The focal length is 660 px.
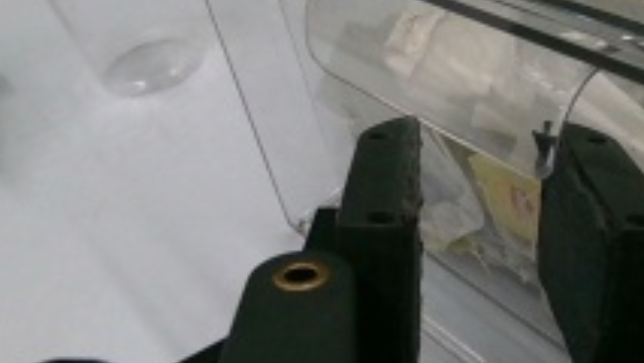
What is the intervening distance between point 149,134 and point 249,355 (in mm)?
236

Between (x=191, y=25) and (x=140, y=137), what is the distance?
0.191 ft

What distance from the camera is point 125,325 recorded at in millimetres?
215

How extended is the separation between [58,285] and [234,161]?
7.2cm

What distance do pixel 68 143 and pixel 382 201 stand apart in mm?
241

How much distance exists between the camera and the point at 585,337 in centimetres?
8.1

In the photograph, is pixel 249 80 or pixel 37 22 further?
pixel 37 22

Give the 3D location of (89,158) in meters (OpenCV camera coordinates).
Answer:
(-0.092, -0.010, 0.283)

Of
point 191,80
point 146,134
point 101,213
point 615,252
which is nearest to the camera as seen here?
point 615,252

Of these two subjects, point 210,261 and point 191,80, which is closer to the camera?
point 210,261

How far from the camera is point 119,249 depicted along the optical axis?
0.24 meters

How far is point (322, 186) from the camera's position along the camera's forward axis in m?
0.20

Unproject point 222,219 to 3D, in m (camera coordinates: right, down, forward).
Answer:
(-0.034, 0.013, 0.240)

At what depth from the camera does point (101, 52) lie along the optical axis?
11.55 inches

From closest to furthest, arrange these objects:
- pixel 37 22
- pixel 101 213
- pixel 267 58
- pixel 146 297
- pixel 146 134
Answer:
pixel 267 58, pixel 146 297, pixel 101 213, pixel 146 134, pixel 37 22

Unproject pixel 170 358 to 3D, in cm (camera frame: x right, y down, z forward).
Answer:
(-4.3, 5.1, 20.2)

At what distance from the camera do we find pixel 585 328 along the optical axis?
81 millimetres

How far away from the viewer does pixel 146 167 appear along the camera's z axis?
270 millimetres

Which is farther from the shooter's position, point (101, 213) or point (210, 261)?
point (101, 213)

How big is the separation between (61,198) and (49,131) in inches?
1.92

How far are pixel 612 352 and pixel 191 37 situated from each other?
26.4cm

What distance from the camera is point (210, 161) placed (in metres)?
0.27

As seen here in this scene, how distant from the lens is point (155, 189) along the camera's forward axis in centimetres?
26.0
